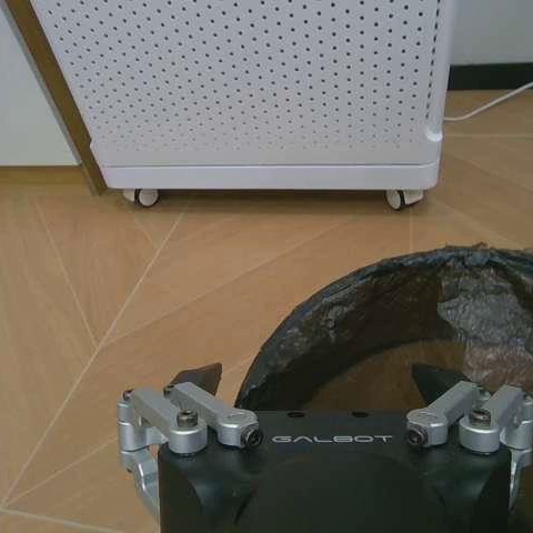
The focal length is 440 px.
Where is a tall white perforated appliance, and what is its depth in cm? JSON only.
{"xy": [199, 93], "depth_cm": 61.3}
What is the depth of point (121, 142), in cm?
69.2
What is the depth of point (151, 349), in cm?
55.9
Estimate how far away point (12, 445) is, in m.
0.480
